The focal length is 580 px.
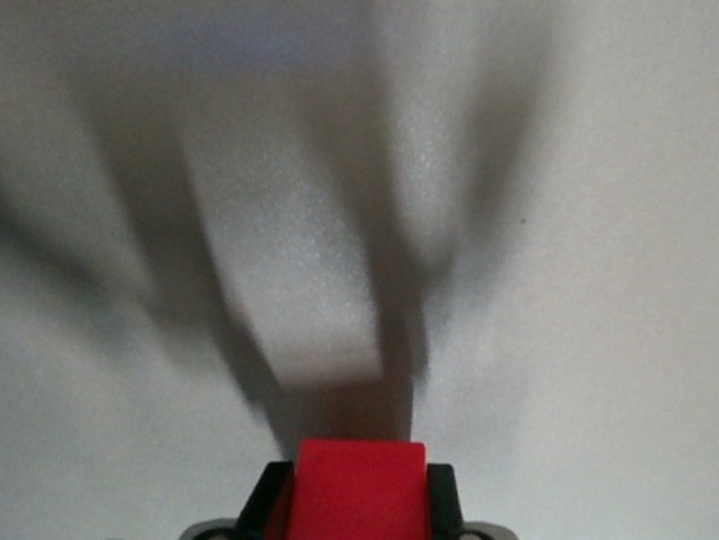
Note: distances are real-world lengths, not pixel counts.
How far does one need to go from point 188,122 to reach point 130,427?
9.4 centimetres

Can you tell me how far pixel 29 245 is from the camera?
12.7cm

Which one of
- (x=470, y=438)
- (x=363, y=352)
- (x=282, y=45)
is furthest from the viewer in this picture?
(x=470, y=438)

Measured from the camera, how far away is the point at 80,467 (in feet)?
0.566

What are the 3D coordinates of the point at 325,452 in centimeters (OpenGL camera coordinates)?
(-0.9, -4.9, -15.5)

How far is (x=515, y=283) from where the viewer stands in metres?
0.143

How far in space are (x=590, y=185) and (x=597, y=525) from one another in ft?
0.524

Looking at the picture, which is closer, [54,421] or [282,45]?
[282,45]

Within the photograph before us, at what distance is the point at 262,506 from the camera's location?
0.134m

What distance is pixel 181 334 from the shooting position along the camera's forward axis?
14.5cm

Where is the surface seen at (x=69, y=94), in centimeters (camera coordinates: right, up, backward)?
(-5.1, 3.1, -10.8)

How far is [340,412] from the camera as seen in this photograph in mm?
168

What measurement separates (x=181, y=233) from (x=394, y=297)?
51 millimetres

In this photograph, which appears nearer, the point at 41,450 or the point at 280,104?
the point at 280,104

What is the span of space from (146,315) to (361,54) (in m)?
0.078

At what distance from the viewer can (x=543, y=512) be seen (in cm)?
21.1

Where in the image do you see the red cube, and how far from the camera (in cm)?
(357, 525), 13.9 cm

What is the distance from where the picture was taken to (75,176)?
118mm
